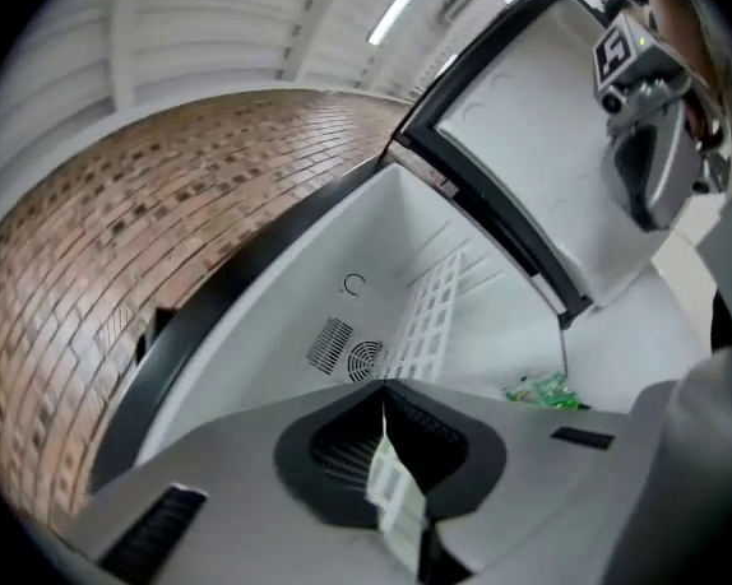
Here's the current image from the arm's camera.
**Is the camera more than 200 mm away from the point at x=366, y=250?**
yes

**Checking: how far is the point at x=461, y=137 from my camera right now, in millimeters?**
~173 mm

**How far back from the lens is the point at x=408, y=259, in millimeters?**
~337 mm

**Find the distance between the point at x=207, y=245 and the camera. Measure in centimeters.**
~39.5 cm

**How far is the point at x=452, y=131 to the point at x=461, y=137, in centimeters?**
~1.2 cm

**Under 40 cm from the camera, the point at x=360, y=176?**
yes

